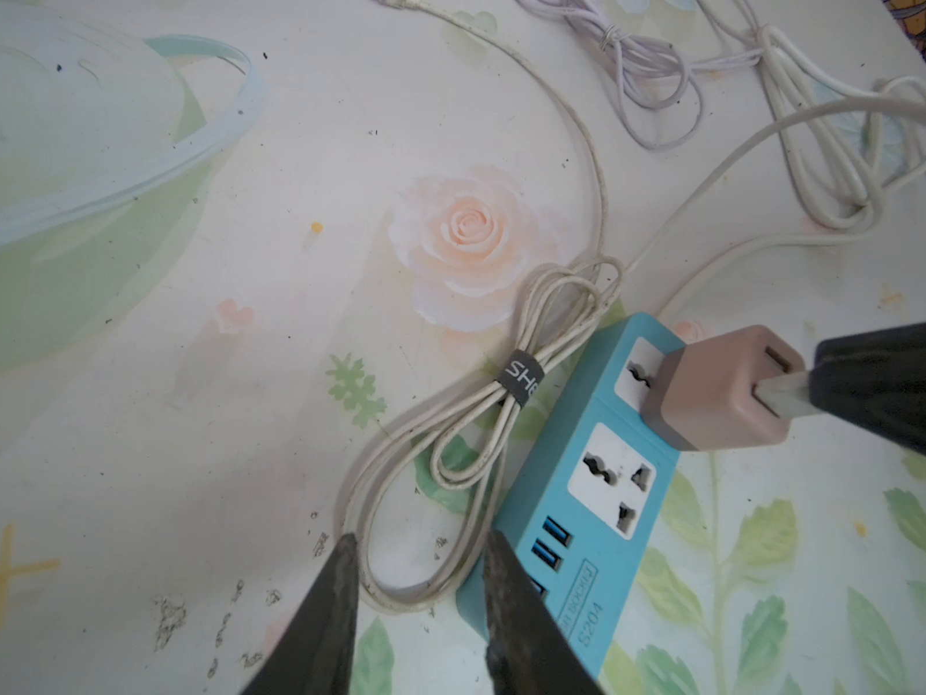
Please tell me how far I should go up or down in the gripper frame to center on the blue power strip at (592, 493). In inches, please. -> 1.7in down
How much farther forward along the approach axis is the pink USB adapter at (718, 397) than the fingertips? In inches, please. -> 2.3in
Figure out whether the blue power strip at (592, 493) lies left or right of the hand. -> Right
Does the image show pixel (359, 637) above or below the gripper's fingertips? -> Below
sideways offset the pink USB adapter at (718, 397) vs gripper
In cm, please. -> 11.0cm right
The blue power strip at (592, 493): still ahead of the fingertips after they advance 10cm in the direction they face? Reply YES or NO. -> NO
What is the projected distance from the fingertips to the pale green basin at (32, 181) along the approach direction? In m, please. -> 0.131m
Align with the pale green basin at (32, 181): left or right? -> Left
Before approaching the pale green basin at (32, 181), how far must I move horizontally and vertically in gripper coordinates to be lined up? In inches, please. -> 7.3in left; 2.6in up
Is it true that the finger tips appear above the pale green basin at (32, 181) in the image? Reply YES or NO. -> NO
